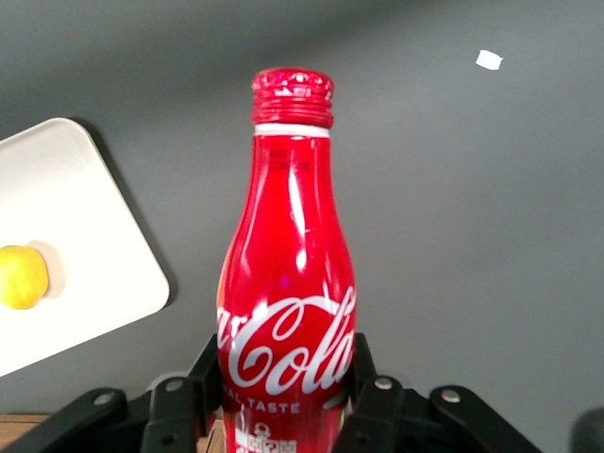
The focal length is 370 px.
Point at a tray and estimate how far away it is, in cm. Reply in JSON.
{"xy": [84, 236], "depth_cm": 46.1}
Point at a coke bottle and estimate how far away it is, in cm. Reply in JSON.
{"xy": [288, 284], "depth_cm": 10.8}
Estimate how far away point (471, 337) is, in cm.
51.1
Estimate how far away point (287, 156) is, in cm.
11.1
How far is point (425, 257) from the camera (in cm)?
48.5
